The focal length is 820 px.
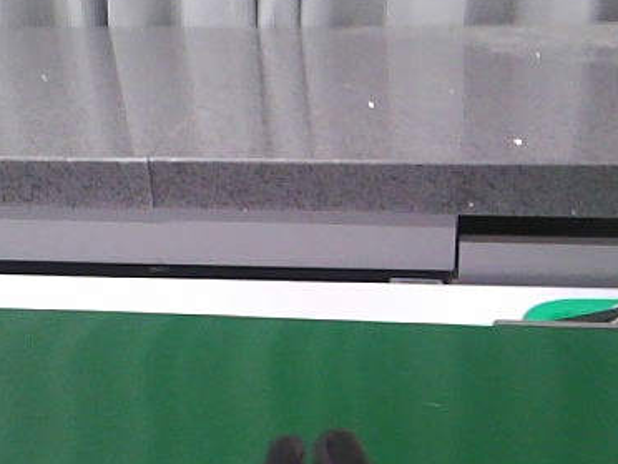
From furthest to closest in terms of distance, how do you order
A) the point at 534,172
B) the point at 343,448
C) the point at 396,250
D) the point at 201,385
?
the point at 396,250, the point at 534,172, the point at 201,385, the point at 343,448

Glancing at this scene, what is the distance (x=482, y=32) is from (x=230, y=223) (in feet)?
1.94

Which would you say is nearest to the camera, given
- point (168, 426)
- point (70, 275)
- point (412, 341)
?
point (168, 426)

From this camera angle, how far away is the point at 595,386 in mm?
356

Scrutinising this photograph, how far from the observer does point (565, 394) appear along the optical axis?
1.154 ft

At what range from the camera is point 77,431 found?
0.34 metres

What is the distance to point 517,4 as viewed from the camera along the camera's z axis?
1.15 metres

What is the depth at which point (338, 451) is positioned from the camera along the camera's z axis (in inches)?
4.16

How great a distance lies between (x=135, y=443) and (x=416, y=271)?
0.33 meters

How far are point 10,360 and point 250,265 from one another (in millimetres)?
259

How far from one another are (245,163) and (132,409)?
267 mm

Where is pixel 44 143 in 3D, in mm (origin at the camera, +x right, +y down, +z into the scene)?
(-204, -68, 638)

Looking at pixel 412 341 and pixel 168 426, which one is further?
pixel 412 341

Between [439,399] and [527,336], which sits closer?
[439,399]

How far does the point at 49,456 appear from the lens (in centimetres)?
32.4

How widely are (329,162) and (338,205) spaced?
0.03 m

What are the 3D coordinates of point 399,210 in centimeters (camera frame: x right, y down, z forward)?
(6.5, -1.5, 58.7)

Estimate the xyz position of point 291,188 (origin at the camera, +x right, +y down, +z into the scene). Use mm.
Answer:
(-13, -31, 589)

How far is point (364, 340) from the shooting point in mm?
399

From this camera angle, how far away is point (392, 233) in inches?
23.72

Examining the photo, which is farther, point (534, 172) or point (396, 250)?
point (396, 250)

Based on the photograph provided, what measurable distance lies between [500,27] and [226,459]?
903 millimetres

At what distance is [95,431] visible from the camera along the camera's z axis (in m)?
0.34
